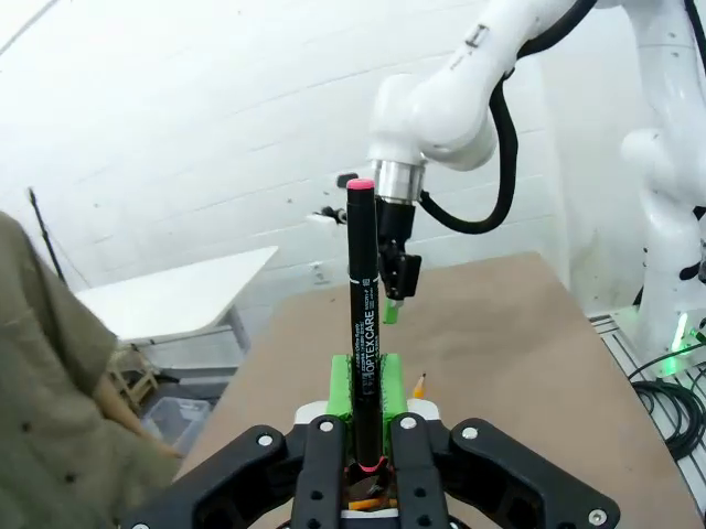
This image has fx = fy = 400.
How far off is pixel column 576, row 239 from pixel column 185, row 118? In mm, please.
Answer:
~1781 millimeters.
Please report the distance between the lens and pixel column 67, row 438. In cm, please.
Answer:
~41.2 centimeters.
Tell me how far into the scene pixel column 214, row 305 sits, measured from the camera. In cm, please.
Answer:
~90.6 centimeters.
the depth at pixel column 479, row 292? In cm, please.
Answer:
~67.3 centimeters.
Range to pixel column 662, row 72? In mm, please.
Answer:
~406 millimeters.
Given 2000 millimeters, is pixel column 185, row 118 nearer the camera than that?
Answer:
Yes.
